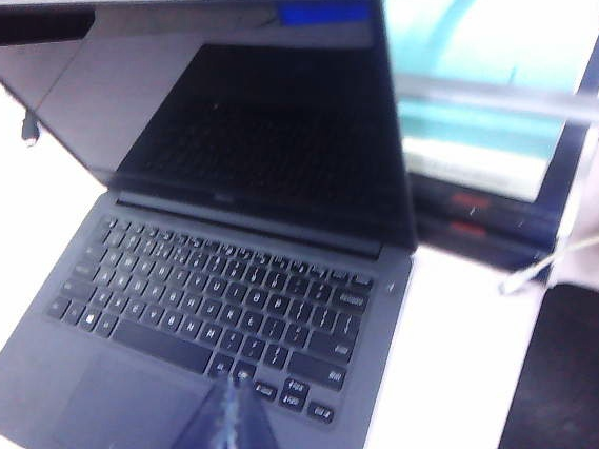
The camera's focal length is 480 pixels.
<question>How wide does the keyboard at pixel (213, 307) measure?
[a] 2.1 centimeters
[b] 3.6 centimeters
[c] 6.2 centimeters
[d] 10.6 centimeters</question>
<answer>d</answer>
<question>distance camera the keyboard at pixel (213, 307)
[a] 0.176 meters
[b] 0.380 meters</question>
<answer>b</answer>
